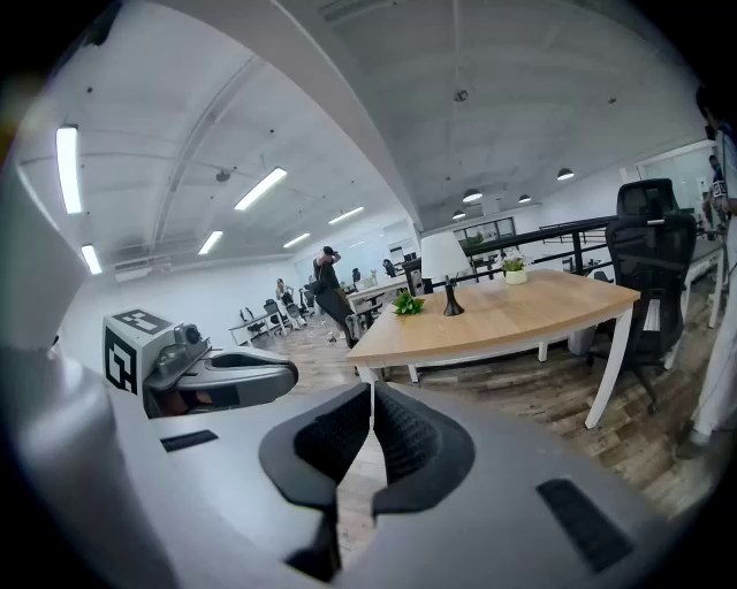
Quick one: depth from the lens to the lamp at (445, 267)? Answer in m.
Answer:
Roughly 0.670 metres.
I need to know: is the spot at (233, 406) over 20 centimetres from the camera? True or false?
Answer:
false
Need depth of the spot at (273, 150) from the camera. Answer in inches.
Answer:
It's 100.6 inches away.
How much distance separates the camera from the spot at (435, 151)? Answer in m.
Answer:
Estimated at 3.535 metres.
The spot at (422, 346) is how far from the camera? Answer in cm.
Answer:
Estimated at 60.0 centimetres.
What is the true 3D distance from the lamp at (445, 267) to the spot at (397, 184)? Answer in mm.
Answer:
Close to 2414 millimetres.
